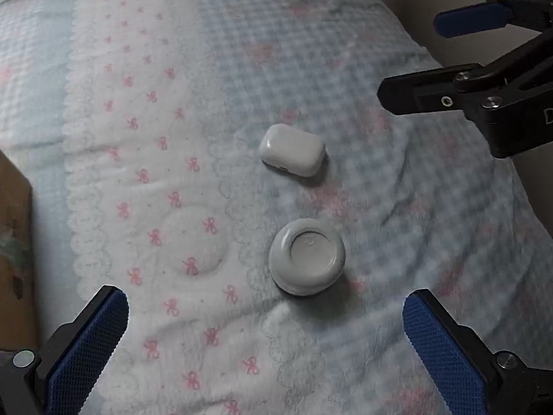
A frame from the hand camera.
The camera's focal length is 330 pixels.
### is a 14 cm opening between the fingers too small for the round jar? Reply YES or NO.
NO

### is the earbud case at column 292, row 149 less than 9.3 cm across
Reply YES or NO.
YES

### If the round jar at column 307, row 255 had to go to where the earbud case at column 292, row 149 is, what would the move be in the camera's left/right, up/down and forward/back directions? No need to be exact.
left by 1 cm; up by 9 cm; forward by 5 cm

